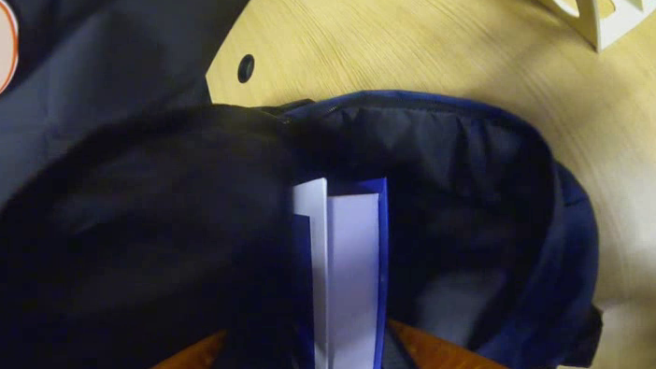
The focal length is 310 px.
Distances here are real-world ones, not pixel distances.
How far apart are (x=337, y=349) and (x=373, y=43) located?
29.5cm

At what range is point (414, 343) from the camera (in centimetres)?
11.4

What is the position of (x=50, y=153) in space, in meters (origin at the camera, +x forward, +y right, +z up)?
(0.386, -0.491, 0.092)

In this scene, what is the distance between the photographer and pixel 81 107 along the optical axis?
403 mm

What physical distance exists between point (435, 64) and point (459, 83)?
2.8 centimetres

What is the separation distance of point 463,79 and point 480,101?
0.025 metres

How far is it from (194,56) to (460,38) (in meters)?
0.504

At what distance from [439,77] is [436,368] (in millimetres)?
241

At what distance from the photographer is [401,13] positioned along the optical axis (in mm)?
247

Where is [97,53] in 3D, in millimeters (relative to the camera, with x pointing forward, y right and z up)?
(374, -375, 283)

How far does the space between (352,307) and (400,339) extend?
1.16 inches

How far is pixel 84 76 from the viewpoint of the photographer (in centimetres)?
37.7

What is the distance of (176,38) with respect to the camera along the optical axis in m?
0.474

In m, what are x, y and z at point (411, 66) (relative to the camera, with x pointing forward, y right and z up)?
(0.256, 0.078, 0.123)

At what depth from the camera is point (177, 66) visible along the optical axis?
514 millimetres

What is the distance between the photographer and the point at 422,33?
0.239 metres

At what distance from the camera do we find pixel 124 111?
48.1 centimetres

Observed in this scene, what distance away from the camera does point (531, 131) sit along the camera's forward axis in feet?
0.630
